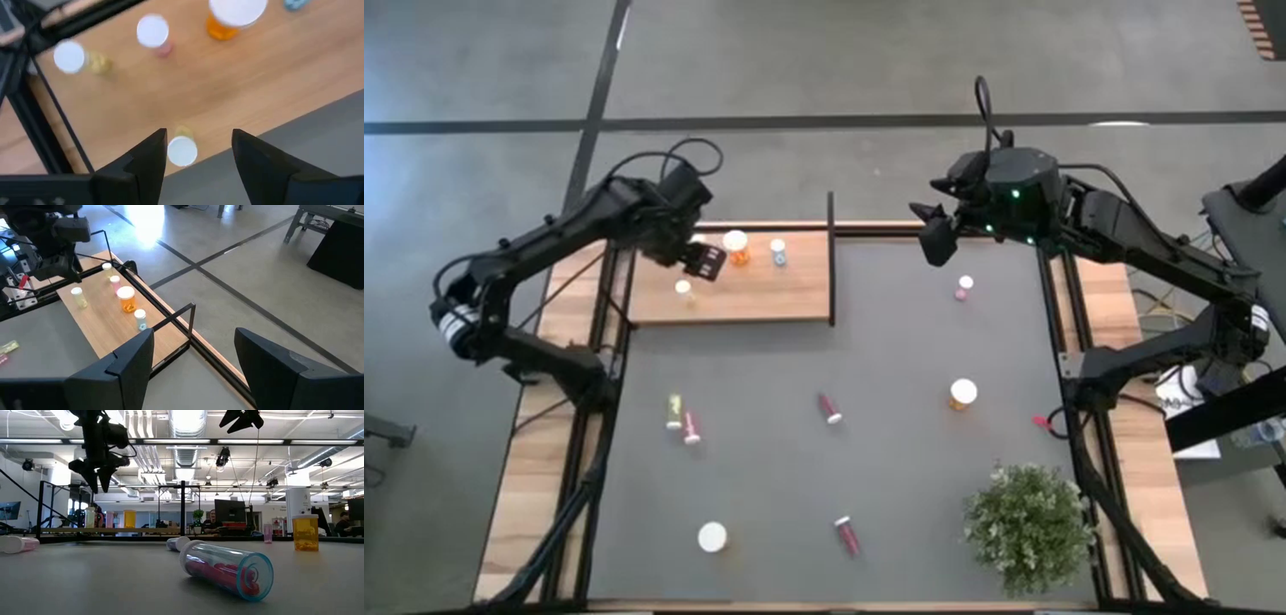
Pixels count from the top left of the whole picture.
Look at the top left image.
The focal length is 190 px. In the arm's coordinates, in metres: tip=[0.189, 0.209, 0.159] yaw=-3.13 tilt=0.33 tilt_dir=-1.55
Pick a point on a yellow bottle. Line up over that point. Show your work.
Yellow bottle: pixel (182, 149)
Where the gripper would land: (193, 118)
Error right in the picture: about -0.011 m
Error up in the picture: about -0.022 m
Picture right, in the arm's axes = (cos(yaw), sin(yaw)) = (cos(-3.13), sin(-3.13)) = (-1.000, -0.012)
Picture up, in the arm's axes = (-sin(yaw), cos(yaw)) = (0.012, -1.000)
Move = error right * picture right + error up * picture up = -0.011 * (-1.000, -0.012) + (-0.022) * (0.012, -1.000) = (0.011, 0.022) m
Goal = tip + move = (0.189, 0.209) + (0.011, 0.022) = (0.200, 0.231) m
Distance to move = sqrt(0.011^2 + 0.022^2) = 0.025 m
Lined up before moving (within 0.02 m)? 0.025 >= 0.02, so no
